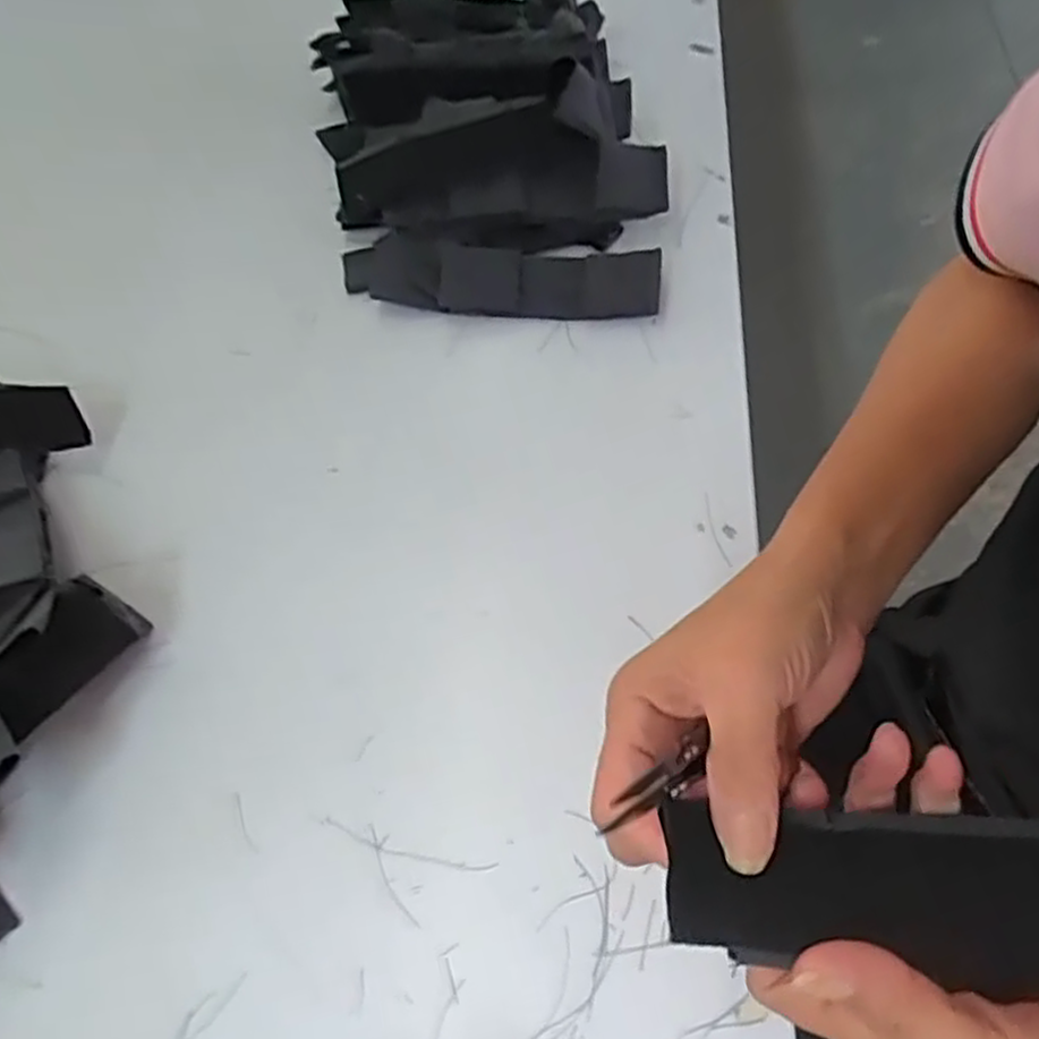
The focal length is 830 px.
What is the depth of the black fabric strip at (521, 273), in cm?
54.1
